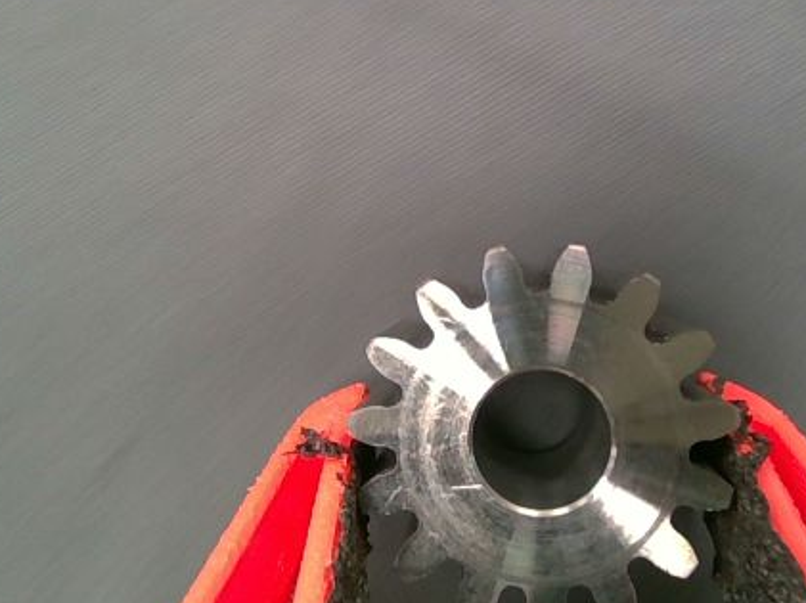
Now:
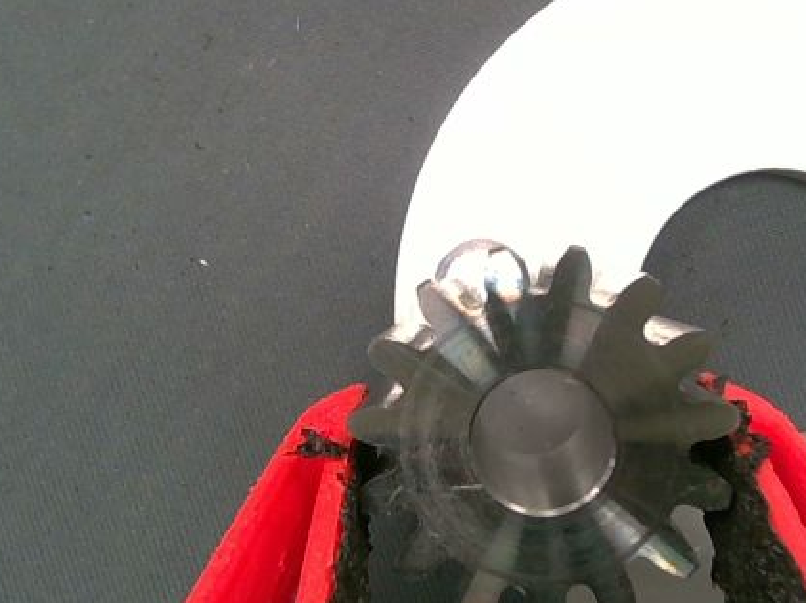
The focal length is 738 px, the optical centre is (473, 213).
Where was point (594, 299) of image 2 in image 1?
moved
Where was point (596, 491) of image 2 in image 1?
moved
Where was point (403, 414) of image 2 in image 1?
moved
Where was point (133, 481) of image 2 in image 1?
out of view
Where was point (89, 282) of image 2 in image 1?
out of view
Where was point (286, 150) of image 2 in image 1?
out of view
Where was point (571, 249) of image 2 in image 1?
moved
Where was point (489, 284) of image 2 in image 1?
moved
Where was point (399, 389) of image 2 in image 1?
moved
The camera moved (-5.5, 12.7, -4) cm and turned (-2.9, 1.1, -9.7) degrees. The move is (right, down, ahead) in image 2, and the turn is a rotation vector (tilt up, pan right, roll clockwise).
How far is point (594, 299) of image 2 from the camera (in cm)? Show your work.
Same point in image 1: it moved, so can't triangulate
Depth by eye ≈ 7.8 cm
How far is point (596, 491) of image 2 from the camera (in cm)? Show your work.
Same point in image 1: it moved, so can't triangulate
Depth by eye ≈ 7.6 cm
